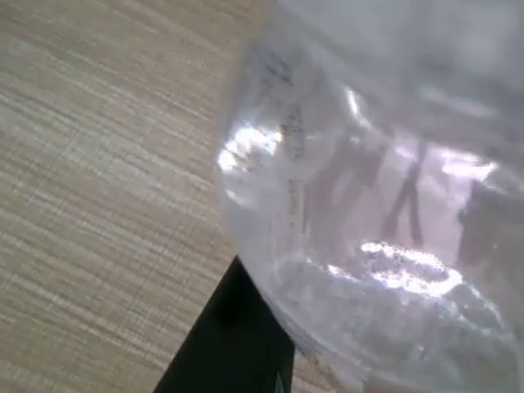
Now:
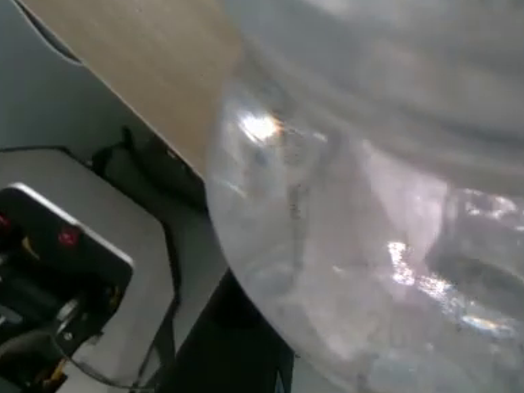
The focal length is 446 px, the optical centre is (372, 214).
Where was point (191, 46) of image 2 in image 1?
[116, 250]
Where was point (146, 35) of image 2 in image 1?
[20, 265]
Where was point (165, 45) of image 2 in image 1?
[63, 269]
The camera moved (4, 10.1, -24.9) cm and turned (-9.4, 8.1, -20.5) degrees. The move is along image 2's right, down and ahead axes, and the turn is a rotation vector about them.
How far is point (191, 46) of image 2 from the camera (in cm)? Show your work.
Match in image 1: (116, 250)
Lens distortion: small
Corrected for the turn = (116, 250) rotated by (9.4, -8.1, 20.5) degrees = (37, 63)
Shift in x = 37 - 191 = -154 px
Pixels from centre = 37 - 372 = -335 px
Depth = (focal length × move right - pixels from centre × move ahead) / shift = (446 × 4 - (-335) × (-24.9)) / (-154) = (1784 - 8341.5) / (-154) = -6557.5 / (-154) = 42.6 cm
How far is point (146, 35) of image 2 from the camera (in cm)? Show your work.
Match in image 1: (20, 265)
Lens distortion: too large to triangulate
Depth ≈ 41.4 cm
